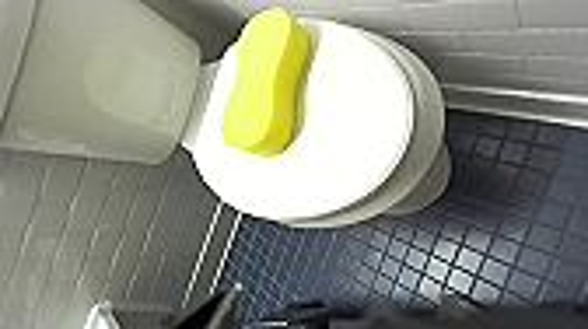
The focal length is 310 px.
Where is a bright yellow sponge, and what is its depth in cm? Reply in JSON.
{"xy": [257, 127], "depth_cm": 47.7}
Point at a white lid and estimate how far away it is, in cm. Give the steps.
Location: (299, 183)
Edges: (275, 218), (340, 26)
Span in pixels = sqrt((340 - 275)^2 + (218 - 26)^2) = 203 px
True span: about 32.7 cm
Depth = focal length * true span / span in pixels = 310 * 32.7 / 203 = 49.9 cm
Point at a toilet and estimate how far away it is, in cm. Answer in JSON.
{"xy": [113, 96], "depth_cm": 63.9}
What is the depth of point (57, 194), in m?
0.795
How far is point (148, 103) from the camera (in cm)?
69.6
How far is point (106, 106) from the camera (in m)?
0.637
